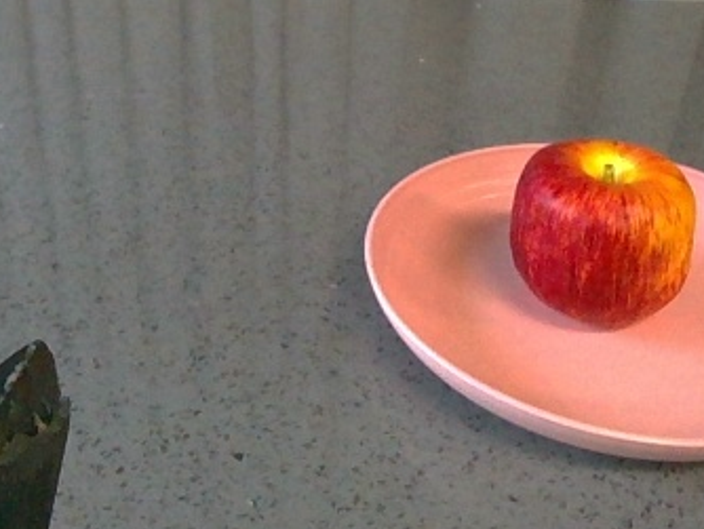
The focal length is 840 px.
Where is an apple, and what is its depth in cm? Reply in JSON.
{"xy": [601, 230], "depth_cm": 30.2}
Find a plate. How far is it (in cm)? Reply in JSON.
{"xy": [702, 378], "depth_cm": 31.4}
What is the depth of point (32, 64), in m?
0.586
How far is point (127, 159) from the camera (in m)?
0.467
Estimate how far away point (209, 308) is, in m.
0.351
